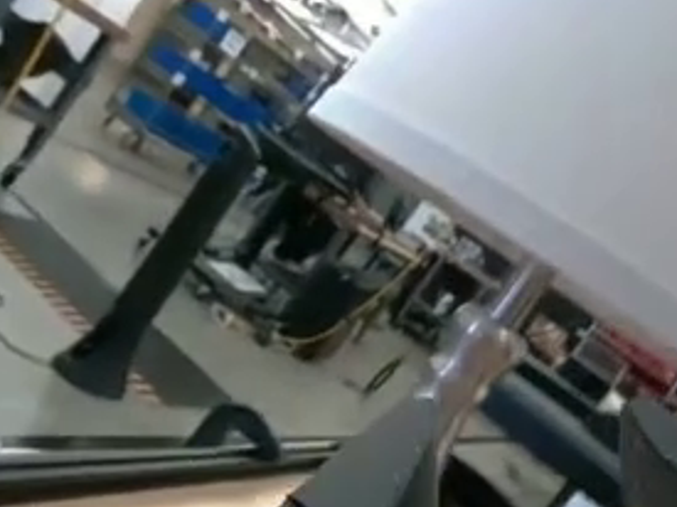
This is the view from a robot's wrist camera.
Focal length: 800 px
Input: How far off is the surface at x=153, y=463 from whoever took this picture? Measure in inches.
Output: The depth is 23.3 inches.
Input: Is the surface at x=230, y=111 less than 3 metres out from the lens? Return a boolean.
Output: False
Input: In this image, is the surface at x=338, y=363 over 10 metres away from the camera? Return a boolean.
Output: False
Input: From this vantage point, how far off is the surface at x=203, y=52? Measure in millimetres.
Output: Roughly 5542 millimetres.
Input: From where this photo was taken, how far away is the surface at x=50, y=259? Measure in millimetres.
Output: About 3844 millimetres from the camera.
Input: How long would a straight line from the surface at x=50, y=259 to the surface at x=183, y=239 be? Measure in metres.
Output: roughly 1.173 metres
